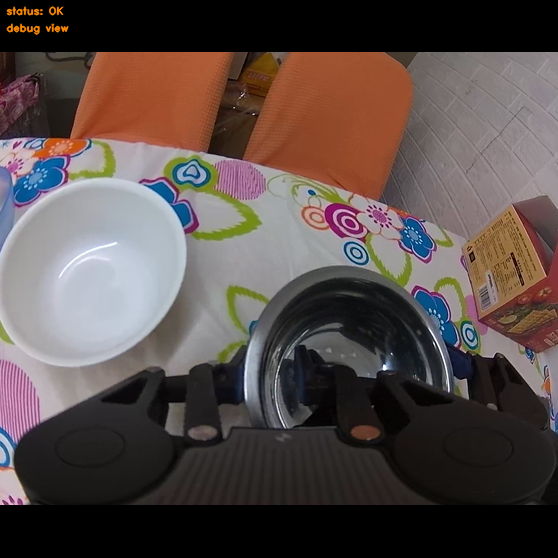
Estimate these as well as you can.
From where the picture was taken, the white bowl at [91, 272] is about 157 mm away.
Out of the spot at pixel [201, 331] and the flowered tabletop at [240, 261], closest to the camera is the spot at pixel [201, 331].
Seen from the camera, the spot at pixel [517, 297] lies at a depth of 222 mm.
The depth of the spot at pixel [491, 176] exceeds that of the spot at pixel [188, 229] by 270 mm.
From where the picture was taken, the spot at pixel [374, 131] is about 607 mm away.
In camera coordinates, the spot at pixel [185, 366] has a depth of 152 mm.
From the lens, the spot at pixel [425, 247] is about 303 mm away.
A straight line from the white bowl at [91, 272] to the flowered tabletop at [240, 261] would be 109 mm long.
